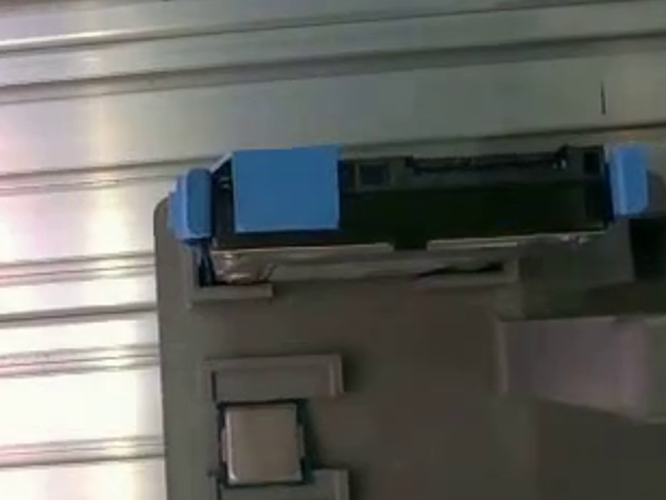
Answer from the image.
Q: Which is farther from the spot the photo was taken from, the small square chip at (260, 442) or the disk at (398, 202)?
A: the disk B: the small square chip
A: B
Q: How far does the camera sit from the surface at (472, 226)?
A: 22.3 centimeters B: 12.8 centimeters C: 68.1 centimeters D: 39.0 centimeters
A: A
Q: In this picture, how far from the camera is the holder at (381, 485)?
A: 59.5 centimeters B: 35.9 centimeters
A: B
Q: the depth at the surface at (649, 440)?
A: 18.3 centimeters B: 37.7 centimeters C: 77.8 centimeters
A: B
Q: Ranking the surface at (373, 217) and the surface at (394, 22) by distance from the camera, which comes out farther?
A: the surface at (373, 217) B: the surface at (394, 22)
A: B
